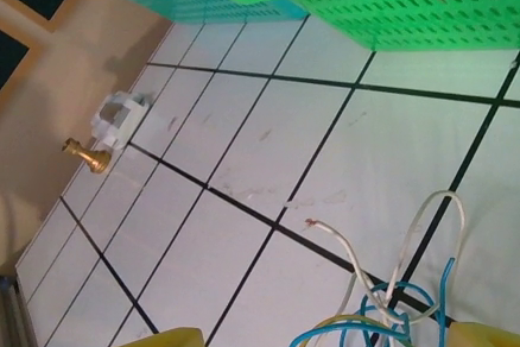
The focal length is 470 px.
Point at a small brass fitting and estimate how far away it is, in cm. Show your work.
Position in the image: (87, 155)
Edges: (62, 148), (107, 164)
Size in pixels = sqrt((107 - 62)^2 + (164 - 148)^2) = 48 px
Physical size ≈ 4.9 cm
Depth = focal length * physical size / size in pixels = 470 * 4.9 / 48 = 48.0 cm
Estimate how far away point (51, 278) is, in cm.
47.5
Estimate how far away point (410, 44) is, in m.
0.256
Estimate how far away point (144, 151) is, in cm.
47.1
